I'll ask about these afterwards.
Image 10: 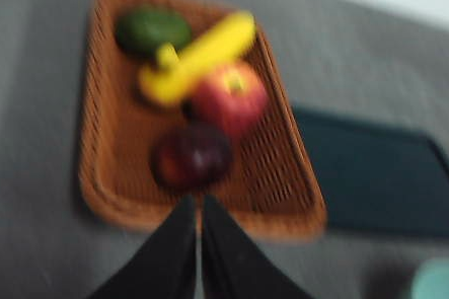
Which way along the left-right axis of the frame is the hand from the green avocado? right
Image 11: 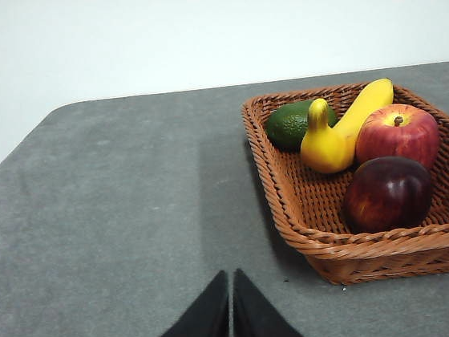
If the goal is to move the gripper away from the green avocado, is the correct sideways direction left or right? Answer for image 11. left
